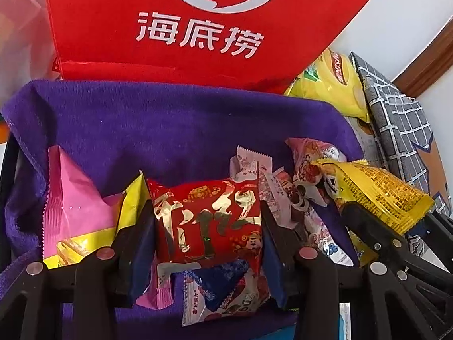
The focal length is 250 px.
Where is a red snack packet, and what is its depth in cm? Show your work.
Position in the image: (208, 222)
Edges: (157, 227), (260, 226)
Apparent span = √((260 - 157)² + (227 - 226)²) = 103 px
Real span ≈ 4.3 cm
Distance = focal length · real span / apparent span = 250 · 4.3 / 103 = 10.4 cm
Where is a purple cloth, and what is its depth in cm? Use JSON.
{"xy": [180, 134], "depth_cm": 22.4}
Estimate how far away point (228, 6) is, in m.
0.15
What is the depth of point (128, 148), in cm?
20.4
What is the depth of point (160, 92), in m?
0.21
